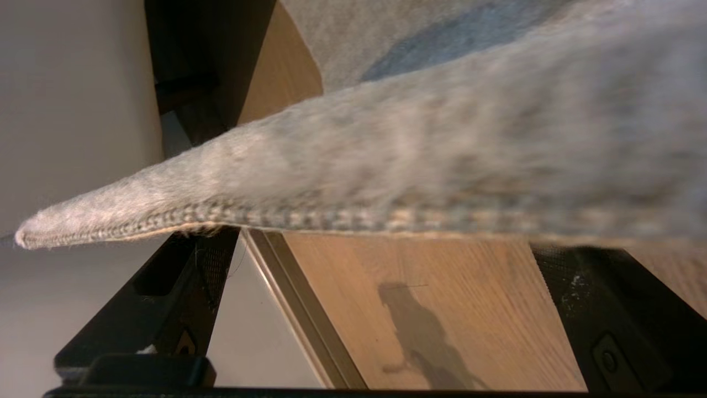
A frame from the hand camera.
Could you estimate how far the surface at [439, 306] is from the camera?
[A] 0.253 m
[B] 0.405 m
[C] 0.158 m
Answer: [B] 0.405 m
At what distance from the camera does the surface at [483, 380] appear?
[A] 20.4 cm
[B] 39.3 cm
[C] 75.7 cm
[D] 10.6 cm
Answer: [B] 39.3 cm
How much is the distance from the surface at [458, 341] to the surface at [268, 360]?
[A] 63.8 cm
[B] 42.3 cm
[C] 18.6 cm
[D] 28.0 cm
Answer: [B] 42.3 cm
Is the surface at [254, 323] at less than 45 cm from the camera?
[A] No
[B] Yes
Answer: [A] No
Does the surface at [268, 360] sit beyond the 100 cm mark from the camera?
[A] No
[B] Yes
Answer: [A] No
